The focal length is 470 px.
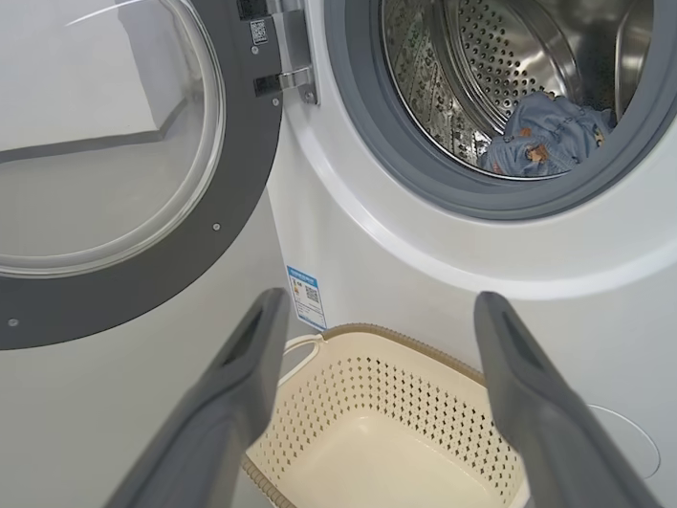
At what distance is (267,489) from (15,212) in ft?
1.05

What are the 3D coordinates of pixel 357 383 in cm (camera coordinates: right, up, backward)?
(2.4, -16.2, -60.3)

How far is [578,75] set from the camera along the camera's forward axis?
2.077ft

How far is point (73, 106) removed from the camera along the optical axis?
378 mm

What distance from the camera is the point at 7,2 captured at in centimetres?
32.4

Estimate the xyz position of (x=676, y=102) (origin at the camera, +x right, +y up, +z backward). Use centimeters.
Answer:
(23.0, 10.2, -29.9)

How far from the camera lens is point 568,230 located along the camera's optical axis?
398 mm

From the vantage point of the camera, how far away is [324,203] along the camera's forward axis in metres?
0.57

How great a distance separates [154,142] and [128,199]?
0.06 m

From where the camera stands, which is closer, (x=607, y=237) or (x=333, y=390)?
(x=607, y=237)

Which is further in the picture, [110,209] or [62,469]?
[62,469]

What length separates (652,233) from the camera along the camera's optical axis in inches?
13.80

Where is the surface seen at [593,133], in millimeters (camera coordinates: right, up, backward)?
(272, 128, -479)

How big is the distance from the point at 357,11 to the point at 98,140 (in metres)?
0.26

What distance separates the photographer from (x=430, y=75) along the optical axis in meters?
0.66

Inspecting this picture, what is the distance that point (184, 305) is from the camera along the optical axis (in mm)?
858

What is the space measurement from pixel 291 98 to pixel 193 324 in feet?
1.50

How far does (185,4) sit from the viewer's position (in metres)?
0.39

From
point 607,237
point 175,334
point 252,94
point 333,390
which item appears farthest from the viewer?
point 175,334

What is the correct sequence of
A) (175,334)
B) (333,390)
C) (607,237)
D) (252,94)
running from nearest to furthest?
(607,237)
(252,94)
(333,390)
(175,334)

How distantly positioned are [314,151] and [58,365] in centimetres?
54.6

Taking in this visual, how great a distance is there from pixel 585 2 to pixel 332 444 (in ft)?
2.20

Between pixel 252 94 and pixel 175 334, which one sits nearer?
pixel 252 94
